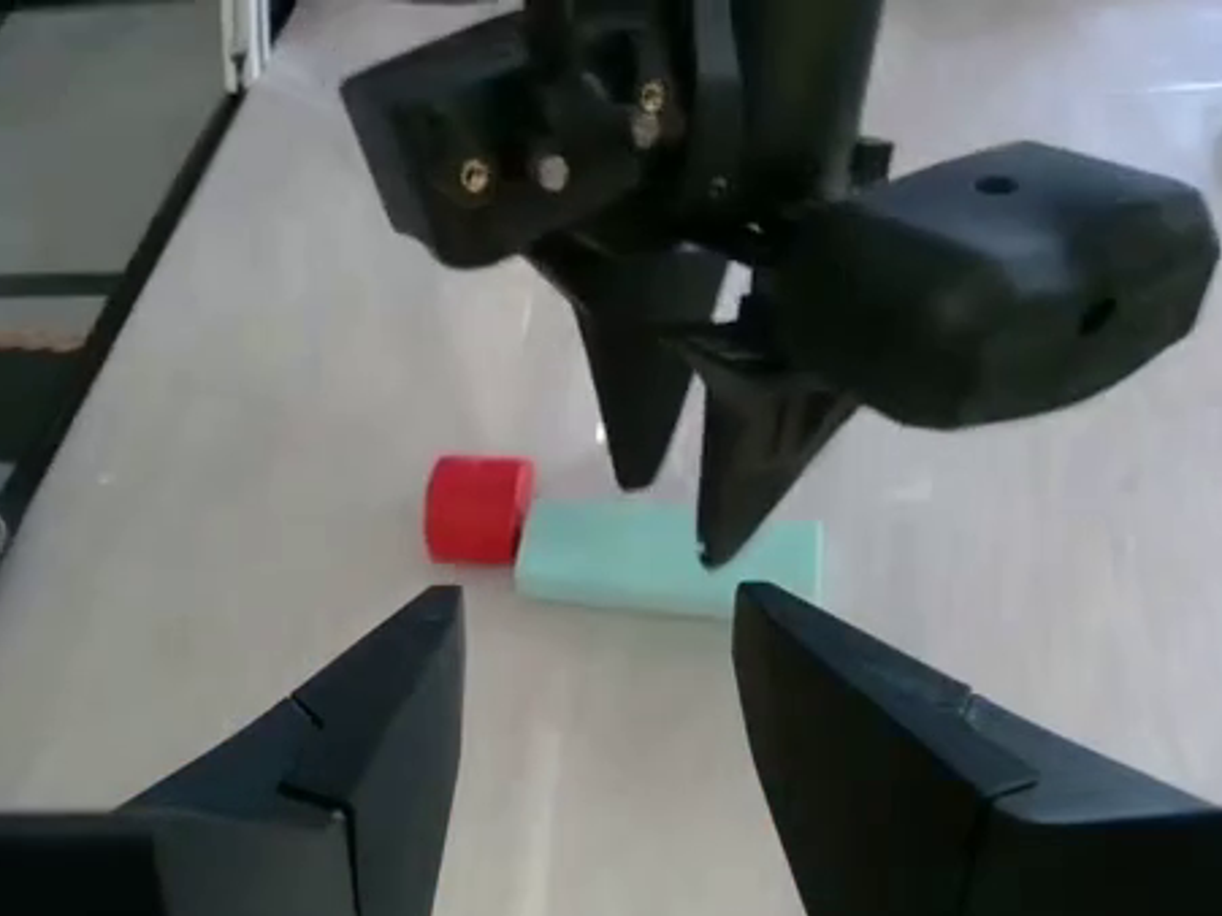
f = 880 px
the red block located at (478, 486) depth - 280 millimeters
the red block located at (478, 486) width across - 32 millimeters
